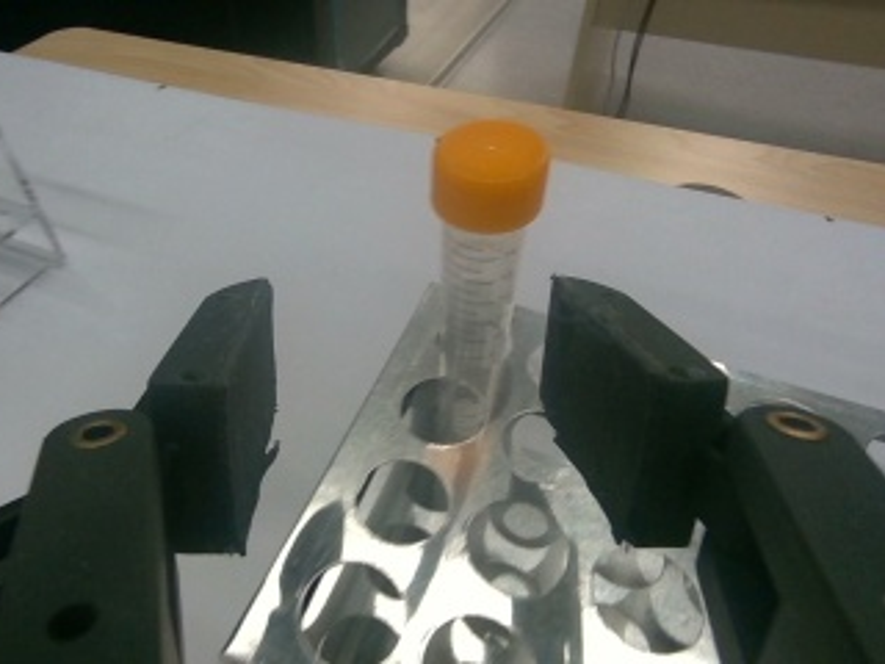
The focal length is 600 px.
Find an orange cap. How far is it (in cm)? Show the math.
Position in the image: (490, 156)
Endpoints: (484, 230), (495, 120)
Span in pixels = sqrt((495 - 484)^2 + (230 - 120)^2) = 111 px
True span: about 2.1 cm
Depth = focal length * true span / span in pixels = 600 * 2.1 / 111 = 11.4 cm
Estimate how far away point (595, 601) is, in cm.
10.5
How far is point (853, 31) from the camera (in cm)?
111.8
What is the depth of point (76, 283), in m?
0.28
